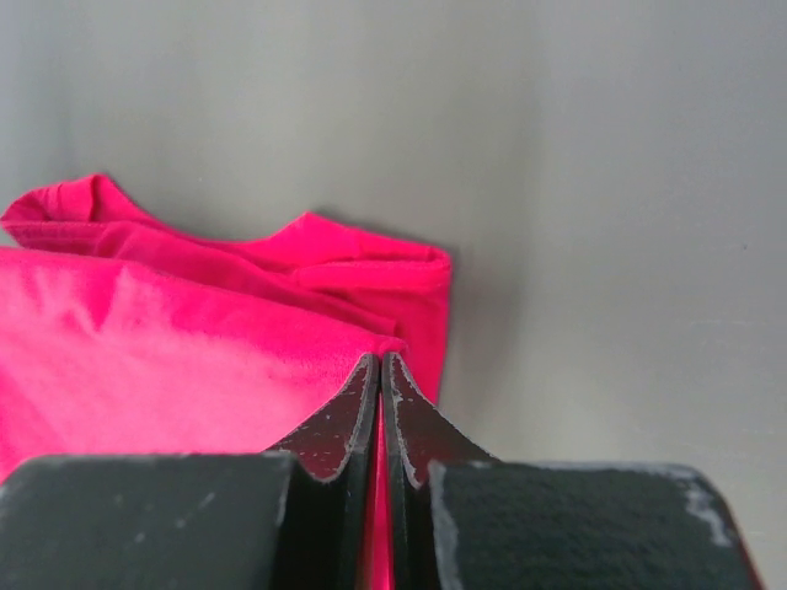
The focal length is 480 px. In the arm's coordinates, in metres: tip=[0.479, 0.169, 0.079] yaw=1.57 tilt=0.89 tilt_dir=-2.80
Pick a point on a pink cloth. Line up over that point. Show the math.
Pink cloth: pixel (156, 341)
Spot straight below the gripper: (429, 344)
Error right in the image ≈ -0.105 m
Error up in the image ≈ 0.000 m
Image right, in the arm's axes = (cos(yaw), sin(yaw)) = (cos(1.57), sin(1.57)) = (0.001, 1.000)
Image up, in the arm's axes = (-sin(yaw), cos(yaw)) = (-1.000, 0.001)
Move = error right · image right + error up · image up = -0.105 · (0.001, 1.000) + 0.000 · (-1.000, 0.001) = (0.000, -0.105) m
Goal = tip + move = (0.479, 0.169) + (0.000, -0.105) = (0.479, 0.064) m
Distance to move = √(0.000² + (-0.105)²) = 0.105 m
Lined up before the move (within 0.02 m)? 0.105 ≥ 0.02, so no
